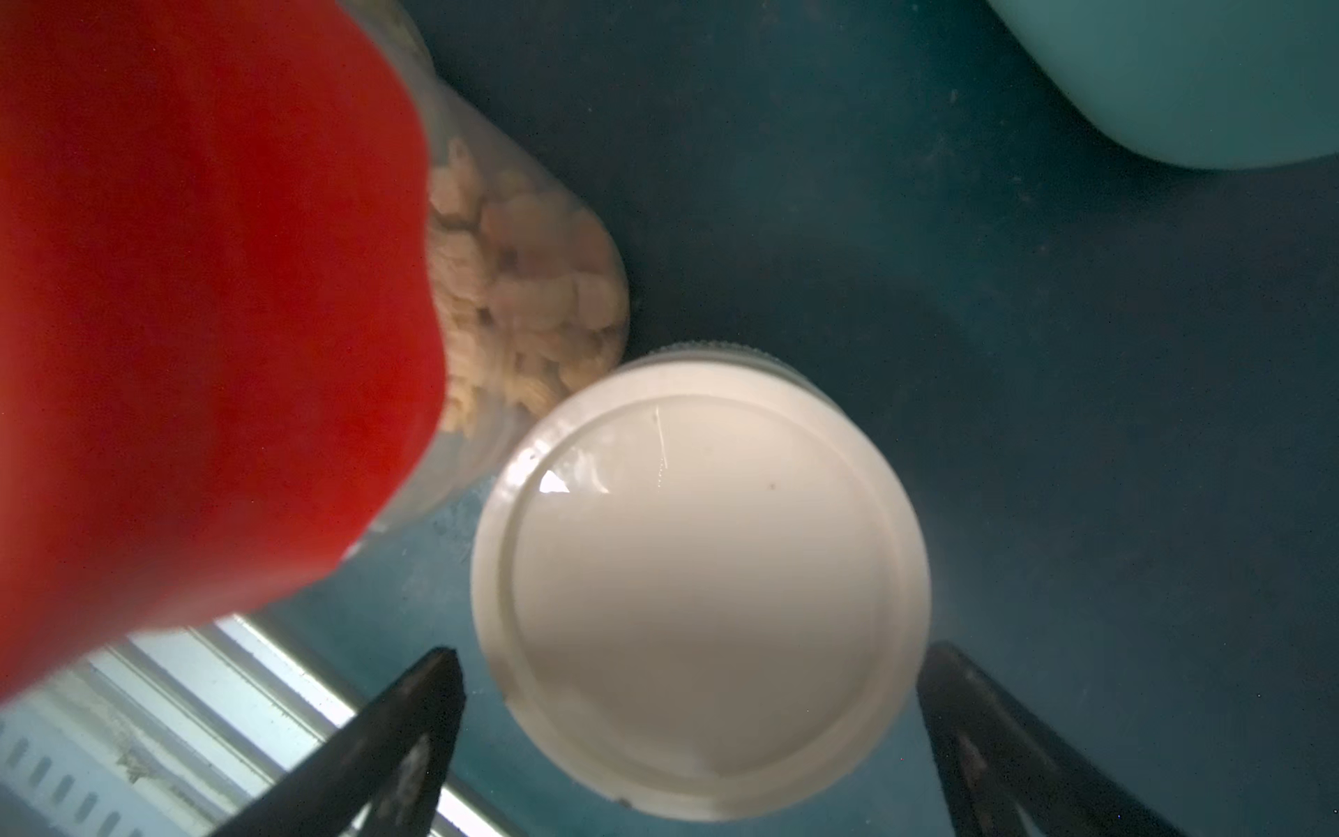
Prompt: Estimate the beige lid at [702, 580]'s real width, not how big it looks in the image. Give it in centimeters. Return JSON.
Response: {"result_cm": 7.7}

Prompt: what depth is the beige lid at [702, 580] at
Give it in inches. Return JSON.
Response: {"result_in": 3.2}

